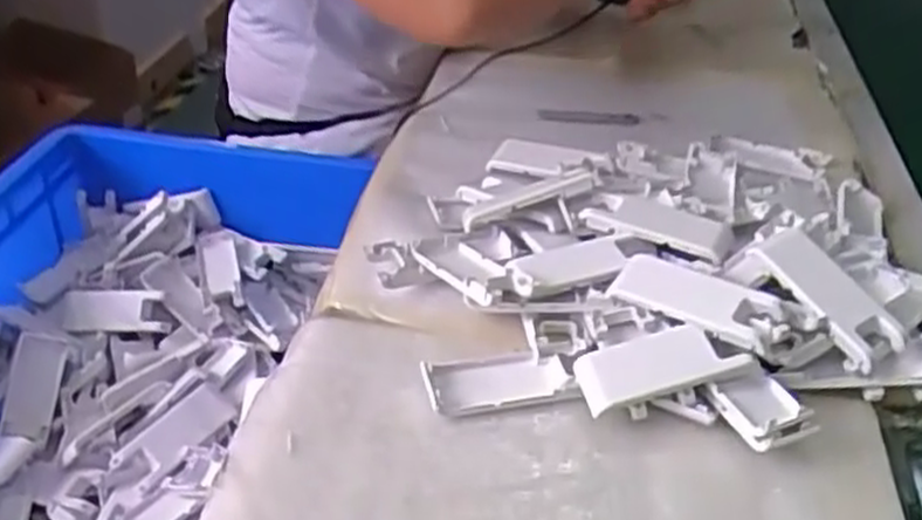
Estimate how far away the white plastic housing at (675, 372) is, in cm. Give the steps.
Edge pixels: (587, 405), (753, 356)
Actual size ~ 10.3 cm
Size in the image = sqrt((753 - 587)**2 + (405 - 356)**2) = 173 px
Focal length ~ 920 px
Distance from the camera = focal length * actual size / size in the image = 920 * 10.3 / 173 = 54.8 cm
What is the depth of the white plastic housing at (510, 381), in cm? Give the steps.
Edge pixels: (426, 390), (574, 378)
Actual size ~ 9.0 cm
Size in the image = sqrt((574 - 426)**2 + (390 - 378)**2) = 148 px
Distance from the camera = focal length * actual size / size in the image = 920 * 9.0 / 148 = 55.9 cm
